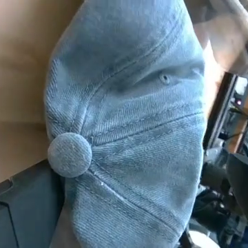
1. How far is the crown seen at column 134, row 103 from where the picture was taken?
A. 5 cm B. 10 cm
B
